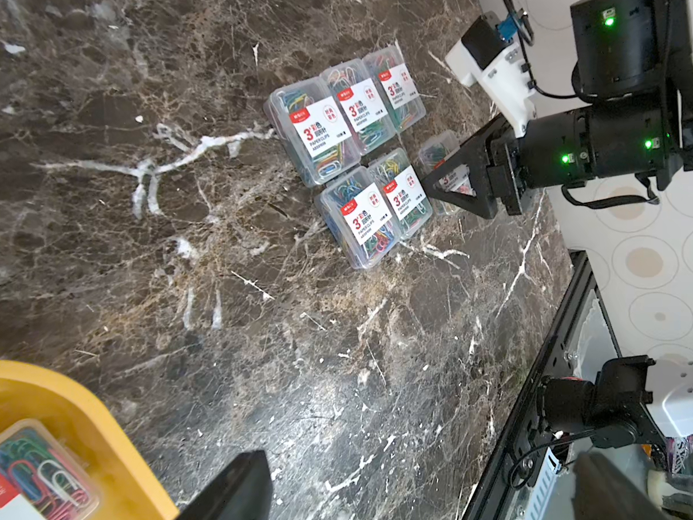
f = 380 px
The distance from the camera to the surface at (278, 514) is 28 centimetres.
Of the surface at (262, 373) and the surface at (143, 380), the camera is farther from the surface at (262, 373).
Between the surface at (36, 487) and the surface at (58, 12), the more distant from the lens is the surface at (58, 12).
